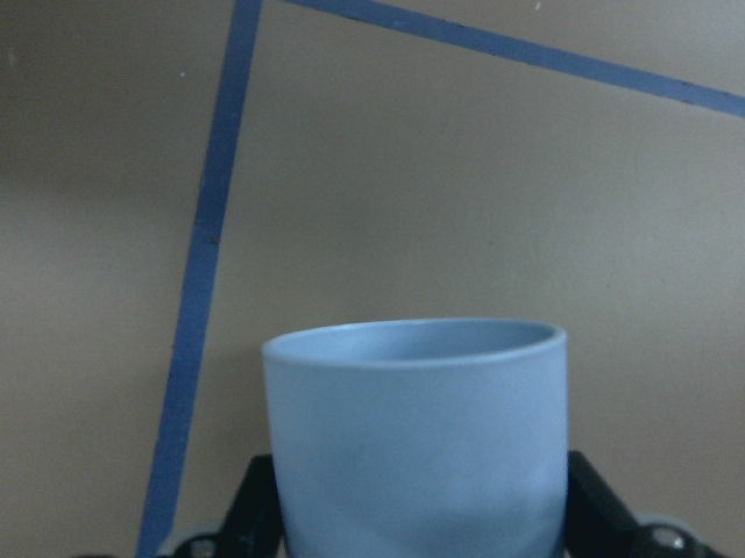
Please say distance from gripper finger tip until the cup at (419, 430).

4.9cm

